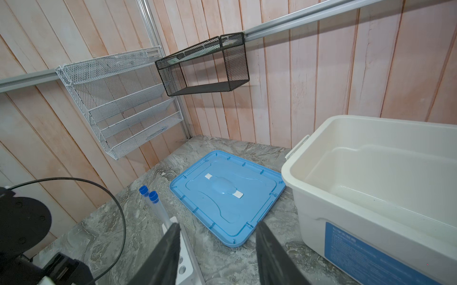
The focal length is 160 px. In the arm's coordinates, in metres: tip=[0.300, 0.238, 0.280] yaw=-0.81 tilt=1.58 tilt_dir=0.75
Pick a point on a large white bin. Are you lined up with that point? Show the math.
Large white bin: at (370, 174)
Where the gripper would land if lowered vertically: below the picture
Error right in the picture ≈ 0.290 m
Error up in the picture ≈ 0.209 m
Picture right, in the arm's axes = (cos(yaw), sin(yaw)) = (cos(-0.81), sin(-0.81)) = (0.689, -0.724)
Picture up, in the arm's axes = (-sin(yaw), cos(yaw)) = (0.724, 0.689)
Move = error right × picture right + error up × picture up = 0.290 × (0.689, -0.724) + 0.209 × (0.724, 0.689) = (0.351, -0.066) m
Goal = tip + move = (0.300, 0.238) + (0.351, -0.066) = (0.651, 0.172) m
Distance to move = √(0.351² + (-0.066)²) = 0.357 m
Lined up (within 0.02 m)? 0.357 ≥ 0.02, so no
